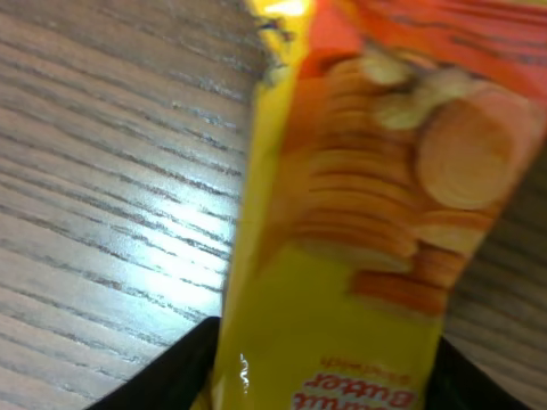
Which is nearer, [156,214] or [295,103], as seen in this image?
[295,103]

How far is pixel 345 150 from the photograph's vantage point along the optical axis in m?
0.06

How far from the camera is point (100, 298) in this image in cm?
10.8

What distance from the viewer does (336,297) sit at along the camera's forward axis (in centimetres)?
6.6

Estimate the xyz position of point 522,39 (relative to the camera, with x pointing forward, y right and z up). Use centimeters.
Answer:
(5.6, 4.1, 2.7)

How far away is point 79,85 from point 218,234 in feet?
0.15

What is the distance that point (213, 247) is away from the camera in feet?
0.32

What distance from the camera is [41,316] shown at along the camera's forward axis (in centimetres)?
11.3

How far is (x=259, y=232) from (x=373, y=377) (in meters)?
0.04

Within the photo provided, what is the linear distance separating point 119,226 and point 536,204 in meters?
0.10

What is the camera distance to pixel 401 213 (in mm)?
61

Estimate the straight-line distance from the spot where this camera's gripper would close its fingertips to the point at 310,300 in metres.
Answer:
0.03

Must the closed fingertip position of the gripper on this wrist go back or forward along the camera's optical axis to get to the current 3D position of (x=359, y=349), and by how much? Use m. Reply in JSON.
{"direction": "back", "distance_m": 0.027}

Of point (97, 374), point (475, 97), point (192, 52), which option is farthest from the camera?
point (97, 374)

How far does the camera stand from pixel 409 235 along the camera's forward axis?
6.2 centimetres

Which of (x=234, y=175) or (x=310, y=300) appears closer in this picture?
(x=310, y=300)

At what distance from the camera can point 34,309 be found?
0.368ft

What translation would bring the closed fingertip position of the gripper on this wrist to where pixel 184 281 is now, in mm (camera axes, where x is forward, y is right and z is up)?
(8, -33, 13)

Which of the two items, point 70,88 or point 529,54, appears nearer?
point 529,54

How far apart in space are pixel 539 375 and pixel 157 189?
0.12m

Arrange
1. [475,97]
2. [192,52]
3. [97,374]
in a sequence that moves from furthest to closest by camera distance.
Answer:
1. [97,374]
2. [192,52]
3. [475,97]

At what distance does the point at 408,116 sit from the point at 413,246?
2.2cm

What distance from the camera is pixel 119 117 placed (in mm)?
90

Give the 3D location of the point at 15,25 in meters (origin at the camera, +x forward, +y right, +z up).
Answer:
(0.086, -0.056, 0.039)

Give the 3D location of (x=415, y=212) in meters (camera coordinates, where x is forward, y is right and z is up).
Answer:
(0.061, 0.024, -0.001)

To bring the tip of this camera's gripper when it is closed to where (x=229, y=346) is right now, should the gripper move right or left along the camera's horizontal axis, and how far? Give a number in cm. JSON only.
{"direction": "left", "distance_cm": 1.7}
